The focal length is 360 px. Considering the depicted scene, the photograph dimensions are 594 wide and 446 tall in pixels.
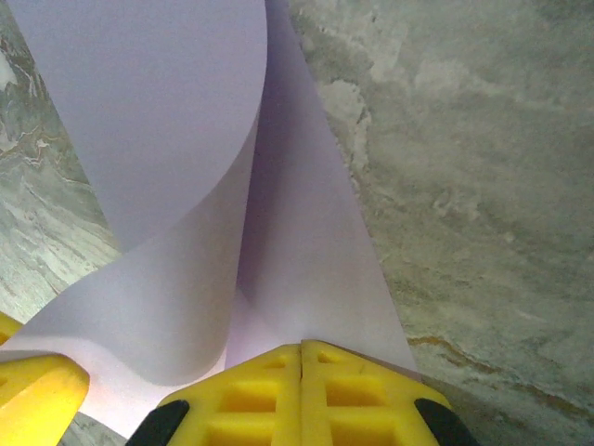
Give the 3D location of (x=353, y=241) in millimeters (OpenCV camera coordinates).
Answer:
(12, 4, 76)

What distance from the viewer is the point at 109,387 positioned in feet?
0.308

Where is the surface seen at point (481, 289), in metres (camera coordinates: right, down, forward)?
(0.032, 0.012, 0.064)

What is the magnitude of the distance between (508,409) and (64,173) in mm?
168

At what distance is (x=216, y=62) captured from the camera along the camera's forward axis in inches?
3.28

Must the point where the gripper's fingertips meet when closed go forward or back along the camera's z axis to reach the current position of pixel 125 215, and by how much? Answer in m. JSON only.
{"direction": "forward", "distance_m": 0.035}

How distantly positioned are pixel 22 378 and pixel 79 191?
0.089 metres

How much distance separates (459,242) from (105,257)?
0.453ft

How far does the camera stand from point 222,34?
8.0 cm

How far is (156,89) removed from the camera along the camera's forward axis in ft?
0.325

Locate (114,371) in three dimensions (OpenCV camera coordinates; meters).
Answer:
(-0.046, 0.037, 0.089)

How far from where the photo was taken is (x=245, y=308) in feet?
0.335

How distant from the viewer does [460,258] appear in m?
0.064

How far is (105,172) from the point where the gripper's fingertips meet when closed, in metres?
0.095

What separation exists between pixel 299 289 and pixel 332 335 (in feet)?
0.044

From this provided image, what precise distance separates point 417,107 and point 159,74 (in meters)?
0.071

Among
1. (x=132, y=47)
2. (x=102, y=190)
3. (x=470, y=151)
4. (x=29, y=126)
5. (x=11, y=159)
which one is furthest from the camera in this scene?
(x=11, y=159)

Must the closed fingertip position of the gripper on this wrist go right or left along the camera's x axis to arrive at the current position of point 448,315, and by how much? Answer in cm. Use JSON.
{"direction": "right", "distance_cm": 2.8}

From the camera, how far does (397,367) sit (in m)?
0.079

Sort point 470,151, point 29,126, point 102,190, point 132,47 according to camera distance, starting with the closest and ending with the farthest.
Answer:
1. point 470,151
2. point 132,47
3. point 102,190
4. point 29,126

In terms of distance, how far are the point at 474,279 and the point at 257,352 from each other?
6.5cm

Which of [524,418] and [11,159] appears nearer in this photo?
[524,418]

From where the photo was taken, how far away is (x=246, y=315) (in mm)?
103

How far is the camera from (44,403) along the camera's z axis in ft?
0.258

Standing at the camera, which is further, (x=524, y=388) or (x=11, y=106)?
(x=11, y=106)

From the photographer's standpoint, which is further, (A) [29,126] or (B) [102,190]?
(A) [29,126]

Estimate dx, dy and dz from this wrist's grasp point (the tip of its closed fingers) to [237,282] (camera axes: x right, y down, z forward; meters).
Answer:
(-0.018, -0.019, 0.007)
